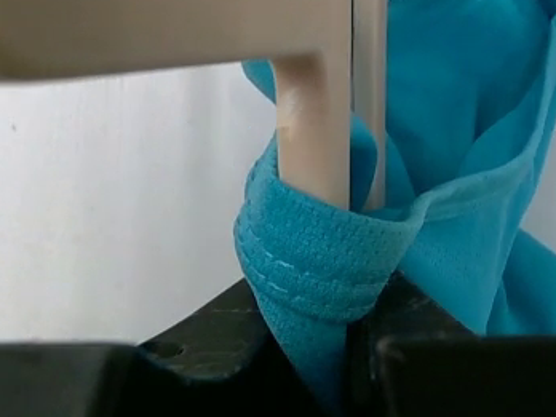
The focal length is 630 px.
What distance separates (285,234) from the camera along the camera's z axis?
0.076 metres

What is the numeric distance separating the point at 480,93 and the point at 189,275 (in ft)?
0.626

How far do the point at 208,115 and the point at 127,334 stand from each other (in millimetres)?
133

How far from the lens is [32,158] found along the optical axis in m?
0.386

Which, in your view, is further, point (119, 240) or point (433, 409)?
point (119, 240)

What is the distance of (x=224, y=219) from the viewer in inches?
13.71

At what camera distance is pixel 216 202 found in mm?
349

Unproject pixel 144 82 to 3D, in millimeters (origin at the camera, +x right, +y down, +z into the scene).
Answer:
(-74, -71, 358)

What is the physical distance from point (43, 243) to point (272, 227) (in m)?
0.339

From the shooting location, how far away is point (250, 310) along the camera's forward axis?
92mm

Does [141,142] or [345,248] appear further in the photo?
[141,142]

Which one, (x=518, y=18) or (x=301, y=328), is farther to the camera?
(x=518, y=18)

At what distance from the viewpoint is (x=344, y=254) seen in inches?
3.05

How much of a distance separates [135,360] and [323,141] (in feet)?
0.144

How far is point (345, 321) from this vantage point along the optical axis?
81mm

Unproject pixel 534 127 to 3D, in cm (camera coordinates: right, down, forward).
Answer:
(10.5, -3.3, 24.4)

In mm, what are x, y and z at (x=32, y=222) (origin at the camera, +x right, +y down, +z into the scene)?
(-143, 8, 389)

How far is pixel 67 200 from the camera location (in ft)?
1.246

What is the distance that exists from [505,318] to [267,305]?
22.4 centimetres

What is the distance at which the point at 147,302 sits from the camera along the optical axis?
0.368 meters

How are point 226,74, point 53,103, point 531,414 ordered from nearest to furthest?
1. point 531,414
2. point 226,74
3. point 53,103

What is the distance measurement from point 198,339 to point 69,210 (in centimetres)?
31.9

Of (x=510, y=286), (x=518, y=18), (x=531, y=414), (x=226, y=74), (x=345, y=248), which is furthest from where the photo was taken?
(x=226, y=74)
